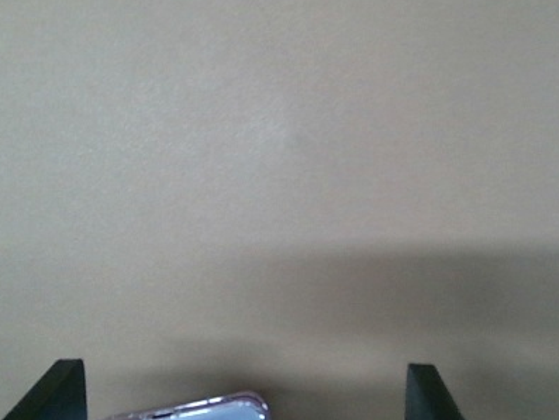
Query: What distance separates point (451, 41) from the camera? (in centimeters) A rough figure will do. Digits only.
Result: 21
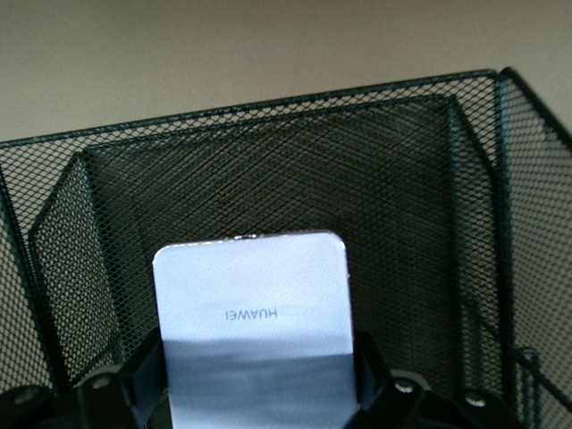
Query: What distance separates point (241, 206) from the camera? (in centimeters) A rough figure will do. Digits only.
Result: 23
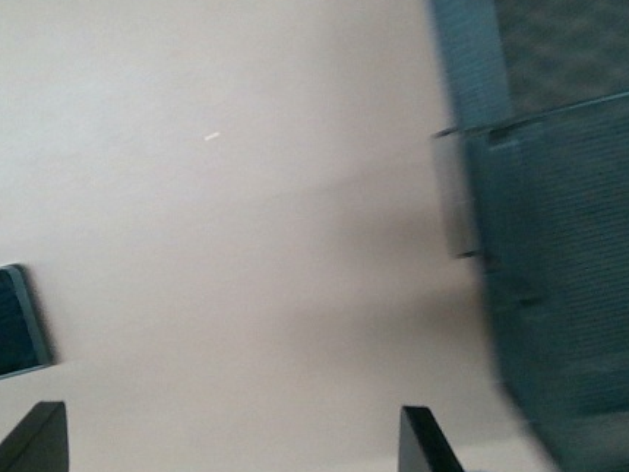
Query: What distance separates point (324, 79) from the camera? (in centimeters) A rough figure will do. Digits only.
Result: 40
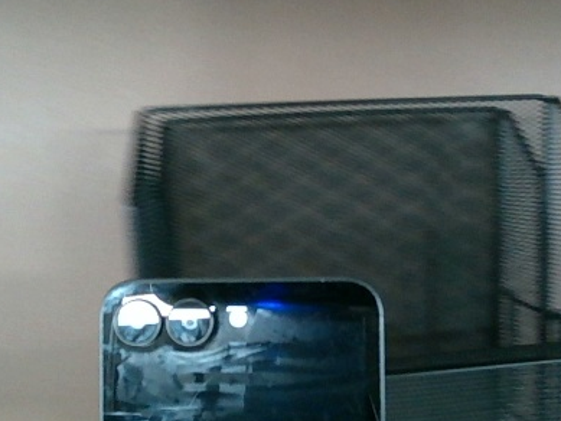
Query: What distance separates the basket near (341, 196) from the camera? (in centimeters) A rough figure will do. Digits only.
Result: 40
